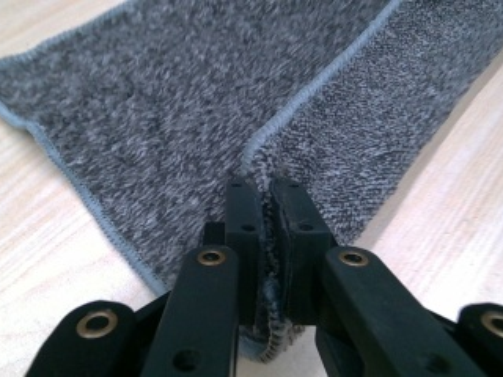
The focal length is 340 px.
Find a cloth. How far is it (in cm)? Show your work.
Location: (189, 93)
Opposite edges: (62, 168), (493, 54)
Size in pixels = √((493 − 62)² + (168 − 54)²) = 446 px
Physical size ≈ 24.1 cm
Distance = focal length × physical size / size in pixels = 340 × 24.1 / 446 = 18.4 cm
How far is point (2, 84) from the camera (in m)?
0.188
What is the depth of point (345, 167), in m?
0.153
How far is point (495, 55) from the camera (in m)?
0.194
